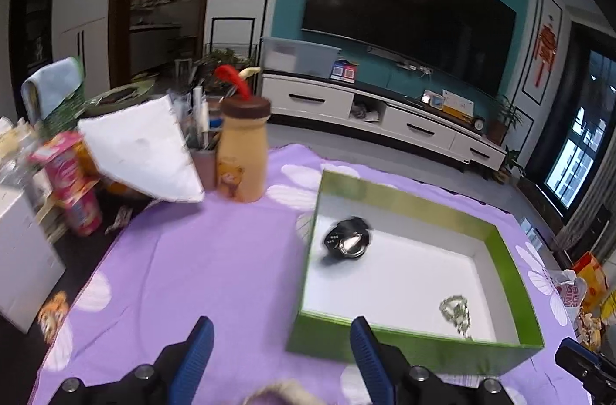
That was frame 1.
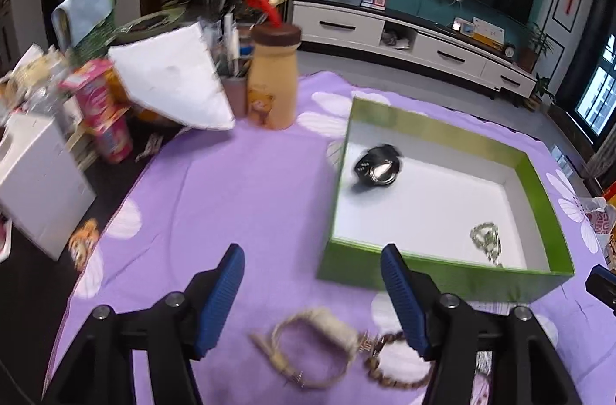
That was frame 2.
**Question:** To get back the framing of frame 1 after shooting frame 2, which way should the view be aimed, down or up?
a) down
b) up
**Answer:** b)

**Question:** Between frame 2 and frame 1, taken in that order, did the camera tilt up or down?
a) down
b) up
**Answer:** b)

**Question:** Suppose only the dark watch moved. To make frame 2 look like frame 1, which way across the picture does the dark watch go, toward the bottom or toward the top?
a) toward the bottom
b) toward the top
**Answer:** a)

